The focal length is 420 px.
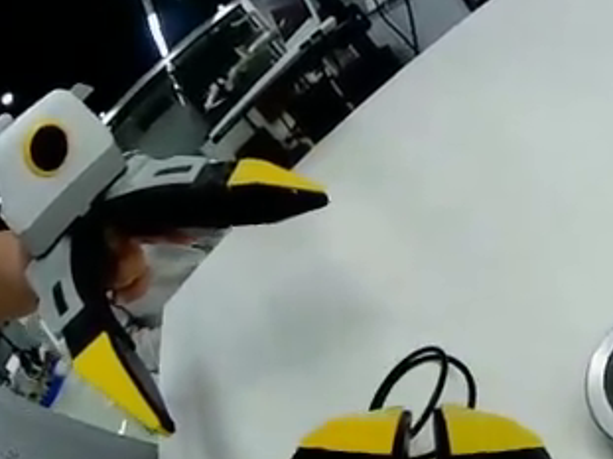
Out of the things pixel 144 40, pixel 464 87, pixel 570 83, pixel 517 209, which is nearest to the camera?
pixel 517 209

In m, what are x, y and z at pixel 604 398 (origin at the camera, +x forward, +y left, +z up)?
(0.074, -0.067, -0.042)

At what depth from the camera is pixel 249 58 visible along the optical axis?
3664 millimetres

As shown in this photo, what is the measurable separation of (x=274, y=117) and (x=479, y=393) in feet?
11.75

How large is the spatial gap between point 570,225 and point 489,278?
0.04m

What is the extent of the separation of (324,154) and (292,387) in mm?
318

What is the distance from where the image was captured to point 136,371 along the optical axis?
0.478 ft

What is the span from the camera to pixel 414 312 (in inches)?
6.93

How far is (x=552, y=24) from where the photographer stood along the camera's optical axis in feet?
0.99

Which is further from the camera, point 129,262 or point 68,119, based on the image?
point 129,262

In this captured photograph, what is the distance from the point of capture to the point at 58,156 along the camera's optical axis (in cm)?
19.0

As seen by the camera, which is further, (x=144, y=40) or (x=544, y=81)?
(x=144, y=40)

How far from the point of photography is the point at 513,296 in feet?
0.46

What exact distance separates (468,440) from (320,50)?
64.6cm

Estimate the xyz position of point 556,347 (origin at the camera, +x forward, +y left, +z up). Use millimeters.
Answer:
(111, -77, -39)

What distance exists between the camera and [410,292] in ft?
0.62

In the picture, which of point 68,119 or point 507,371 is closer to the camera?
point 507,371

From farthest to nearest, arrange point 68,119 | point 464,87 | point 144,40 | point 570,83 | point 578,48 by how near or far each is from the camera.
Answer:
point 144,40 → point 464,87 → point 578,48 → point 570,83 → point 68,119

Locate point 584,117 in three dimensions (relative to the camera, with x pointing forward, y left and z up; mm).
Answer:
(179, -144, 60)

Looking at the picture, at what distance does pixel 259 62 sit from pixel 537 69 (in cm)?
384.7

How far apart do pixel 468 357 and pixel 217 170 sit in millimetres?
147

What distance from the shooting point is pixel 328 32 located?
60.0cm

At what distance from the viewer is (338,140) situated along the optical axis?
1.564ft
